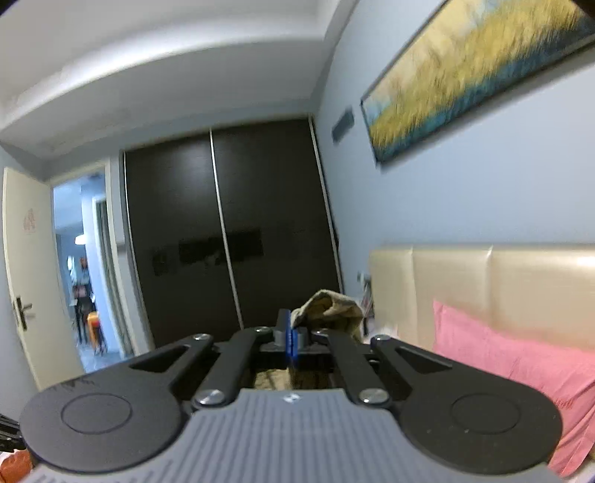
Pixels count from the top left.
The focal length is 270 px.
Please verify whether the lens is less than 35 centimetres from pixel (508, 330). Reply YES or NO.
NO

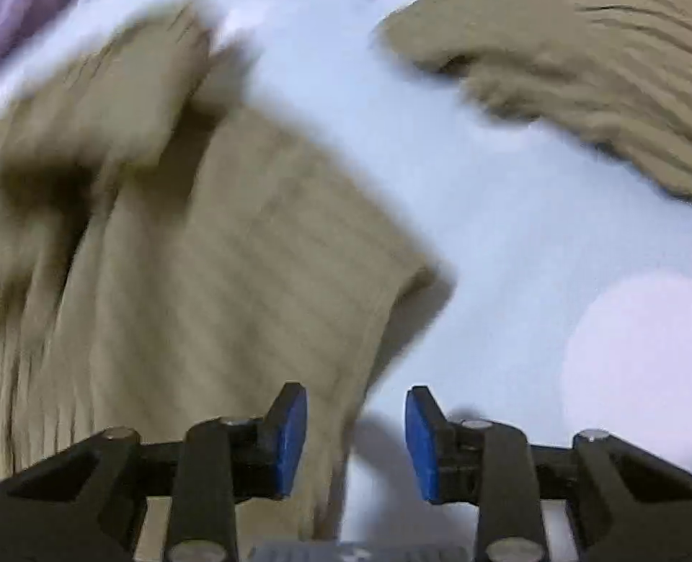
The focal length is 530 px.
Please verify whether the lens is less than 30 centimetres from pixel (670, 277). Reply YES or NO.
YES

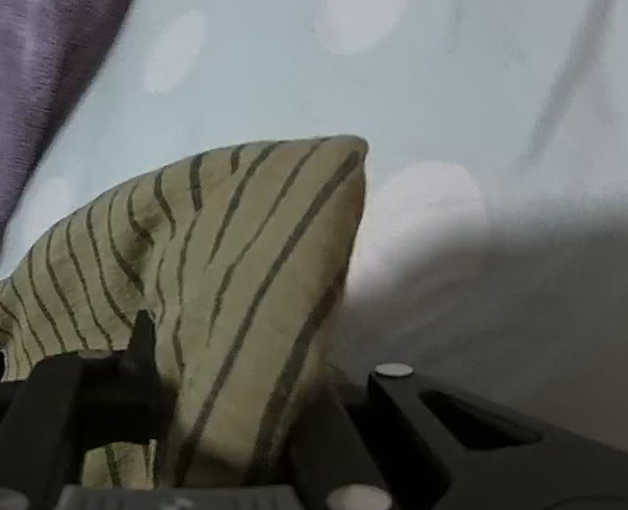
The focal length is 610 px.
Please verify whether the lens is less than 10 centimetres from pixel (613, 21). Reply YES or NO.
NO

